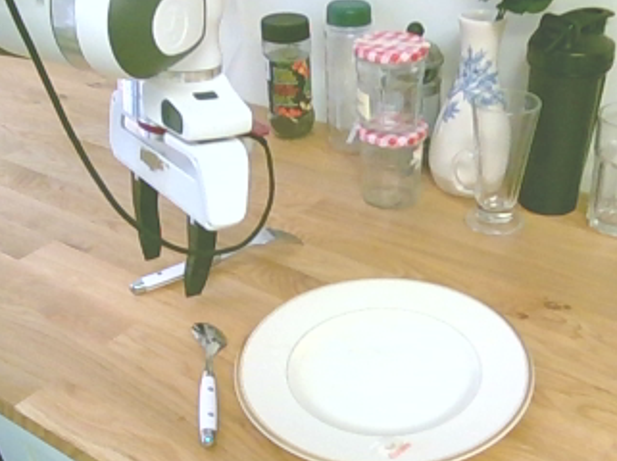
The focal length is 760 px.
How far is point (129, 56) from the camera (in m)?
0.540
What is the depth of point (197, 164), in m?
0.635
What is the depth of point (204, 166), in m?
0.632
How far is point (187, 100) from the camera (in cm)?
63.1
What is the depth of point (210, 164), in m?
0.635
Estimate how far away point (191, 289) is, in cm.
74.5
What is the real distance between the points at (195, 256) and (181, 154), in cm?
9.8
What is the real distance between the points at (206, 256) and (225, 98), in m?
0.152
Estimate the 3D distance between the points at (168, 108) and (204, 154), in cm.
4.7
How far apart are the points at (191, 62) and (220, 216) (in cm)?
12.8
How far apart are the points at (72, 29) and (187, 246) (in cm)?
23.2
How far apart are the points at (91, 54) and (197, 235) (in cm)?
19.7
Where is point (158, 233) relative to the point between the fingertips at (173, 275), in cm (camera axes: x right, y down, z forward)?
-1.9, -4.5, 1.0
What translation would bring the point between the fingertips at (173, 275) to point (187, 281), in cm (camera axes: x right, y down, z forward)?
2.4, 0.9, -4.4
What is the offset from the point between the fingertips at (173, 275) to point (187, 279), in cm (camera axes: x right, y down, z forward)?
2.5, 0.7, -4.5
